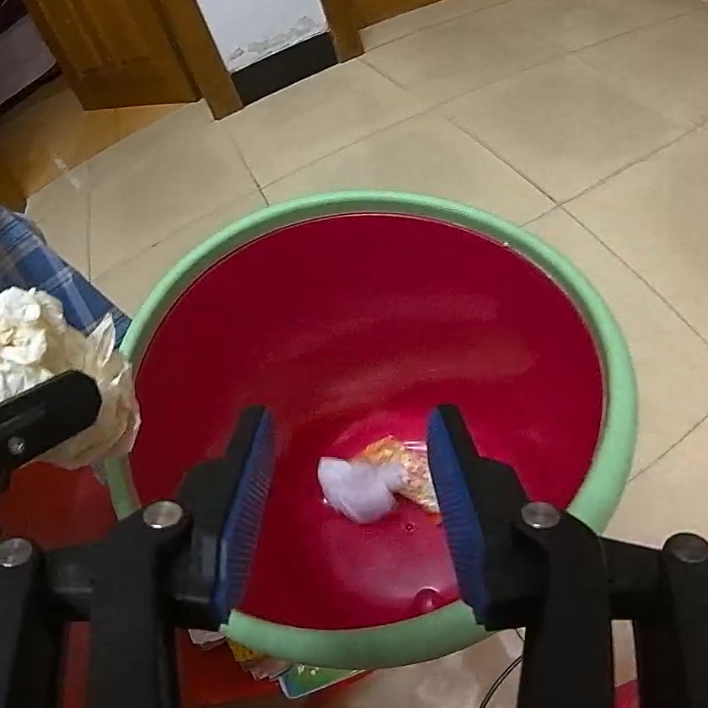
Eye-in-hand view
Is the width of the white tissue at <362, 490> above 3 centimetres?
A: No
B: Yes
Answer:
B
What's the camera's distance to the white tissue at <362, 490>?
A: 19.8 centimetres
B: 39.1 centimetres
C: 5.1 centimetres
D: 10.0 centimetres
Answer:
B
